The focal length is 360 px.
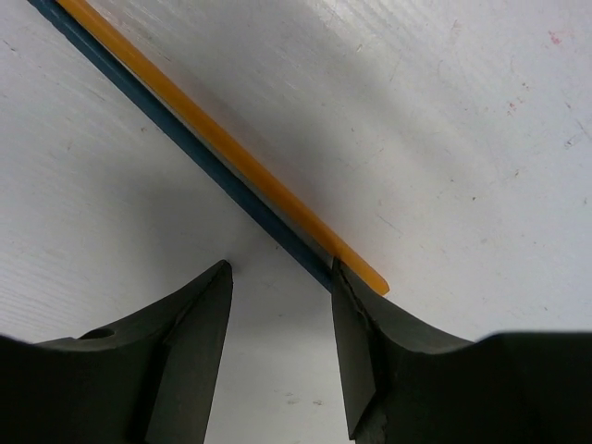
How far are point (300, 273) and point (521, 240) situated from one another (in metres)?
0.10

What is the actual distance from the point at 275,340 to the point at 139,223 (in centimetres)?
8.7

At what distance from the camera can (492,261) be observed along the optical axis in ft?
0.53

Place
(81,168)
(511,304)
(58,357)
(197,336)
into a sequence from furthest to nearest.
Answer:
(511,304), (81,168), (197,336), (58,357)

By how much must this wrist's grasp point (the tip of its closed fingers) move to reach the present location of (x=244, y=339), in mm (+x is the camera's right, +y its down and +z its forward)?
(-19, 37, 26)

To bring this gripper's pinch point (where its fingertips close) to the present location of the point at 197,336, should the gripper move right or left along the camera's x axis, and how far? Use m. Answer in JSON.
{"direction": "left", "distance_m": 0.020}

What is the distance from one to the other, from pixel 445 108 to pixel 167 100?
0.09 m

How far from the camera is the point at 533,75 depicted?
0.12m

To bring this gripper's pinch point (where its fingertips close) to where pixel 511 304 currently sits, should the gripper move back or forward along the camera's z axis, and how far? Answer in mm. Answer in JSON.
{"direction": "forward", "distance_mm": 31}

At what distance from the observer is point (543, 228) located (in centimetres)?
15.5

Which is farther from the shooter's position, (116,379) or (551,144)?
(551,144)

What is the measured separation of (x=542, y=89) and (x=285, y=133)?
8.8cm

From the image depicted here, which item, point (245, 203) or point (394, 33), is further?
point (245, 203)

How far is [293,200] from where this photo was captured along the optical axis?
0.441ft

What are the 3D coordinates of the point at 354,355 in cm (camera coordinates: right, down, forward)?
(1.5, 3.2, 9.2)

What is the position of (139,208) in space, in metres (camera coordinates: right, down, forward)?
(-0.057, -0.007, 0.130)

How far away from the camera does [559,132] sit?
0.13 metres

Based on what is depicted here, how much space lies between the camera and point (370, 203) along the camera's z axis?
13.9 cm

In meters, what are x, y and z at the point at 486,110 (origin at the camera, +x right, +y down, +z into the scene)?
(0.065, -0.040, 0.122)

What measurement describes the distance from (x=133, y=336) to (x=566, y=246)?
0.588 ft

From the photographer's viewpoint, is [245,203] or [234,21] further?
[245,203]

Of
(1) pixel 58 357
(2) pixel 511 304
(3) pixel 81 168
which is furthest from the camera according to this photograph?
(2) pixel 511 304

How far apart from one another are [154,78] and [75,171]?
0.04m

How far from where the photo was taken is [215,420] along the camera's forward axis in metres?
0.21

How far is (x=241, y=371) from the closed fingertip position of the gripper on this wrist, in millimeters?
74

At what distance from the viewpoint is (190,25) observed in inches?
3.94

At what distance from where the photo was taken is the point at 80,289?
0.15 m
